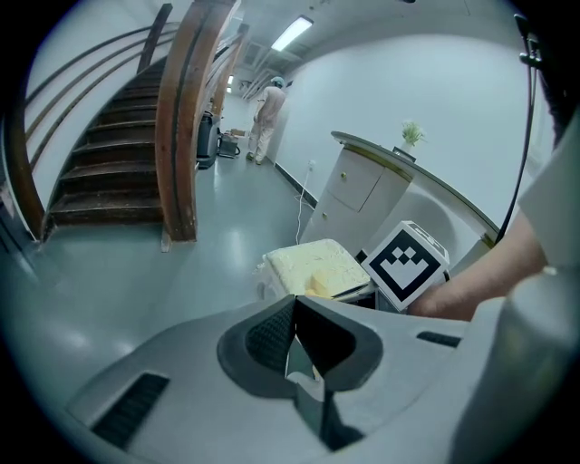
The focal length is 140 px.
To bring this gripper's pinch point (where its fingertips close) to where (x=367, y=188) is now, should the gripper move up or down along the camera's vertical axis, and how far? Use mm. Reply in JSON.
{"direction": "up", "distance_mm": 240}

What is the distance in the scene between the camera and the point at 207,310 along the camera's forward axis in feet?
1.625

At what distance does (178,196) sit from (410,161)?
3.117 feet

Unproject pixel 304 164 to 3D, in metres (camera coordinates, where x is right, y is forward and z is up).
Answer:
(0.171, 1.808, 0.937)

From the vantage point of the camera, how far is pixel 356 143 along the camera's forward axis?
46.6 centimetres

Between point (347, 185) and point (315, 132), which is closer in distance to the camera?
point (347, 185)

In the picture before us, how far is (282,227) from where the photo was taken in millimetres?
1152

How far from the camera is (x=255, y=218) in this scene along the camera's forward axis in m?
1.116

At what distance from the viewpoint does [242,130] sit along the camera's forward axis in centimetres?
411.4

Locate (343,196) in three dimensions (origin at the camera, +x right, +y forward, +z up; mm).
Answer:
(241, 612, 164)

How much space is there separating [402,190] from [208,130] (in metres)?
1.978

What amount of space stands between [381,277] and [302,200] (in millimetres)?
1679

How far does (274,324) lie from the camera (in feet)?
0.232

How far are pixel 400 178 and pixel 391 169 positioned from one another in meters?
0.063

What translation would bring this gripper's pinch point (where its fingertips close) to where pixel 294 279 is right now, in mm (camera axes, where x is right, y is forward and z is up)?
(-2, 161, -47)

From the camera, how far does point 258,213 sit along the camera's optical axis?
1190mm

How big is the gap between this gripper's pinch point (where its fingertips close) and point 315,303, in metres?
0.027

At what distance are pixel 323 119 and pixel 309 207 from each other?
1.153 meters

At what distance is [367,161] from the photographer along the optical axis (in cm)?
49.7

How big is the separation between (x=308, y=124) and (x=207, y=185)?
5.212 feet

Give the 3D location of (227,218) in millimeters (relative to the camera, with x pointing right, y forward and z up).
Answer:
(-500, 990, 92)

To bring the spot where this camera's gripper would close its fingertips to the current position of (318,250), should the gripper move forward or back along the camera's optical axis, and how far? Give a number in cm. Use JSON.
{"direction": "forward", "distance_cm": 25.3}

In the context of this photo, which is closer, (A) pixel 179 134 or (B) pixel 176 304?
(A) pixel 179 134

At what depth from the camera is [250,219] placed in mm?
1081

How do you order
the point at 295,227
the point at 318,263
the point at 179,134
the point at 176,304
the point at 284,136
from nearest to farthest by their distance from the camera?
the point at 318,263 < the point at 179,134 < the point at 176,304 < the point at 295,227 < the point at 284,136

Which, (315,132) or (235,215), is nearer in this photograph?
(235,215)

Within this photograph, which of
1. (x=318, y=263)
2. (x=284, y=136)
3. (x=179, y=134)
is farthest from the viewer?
(x=284, y=136)
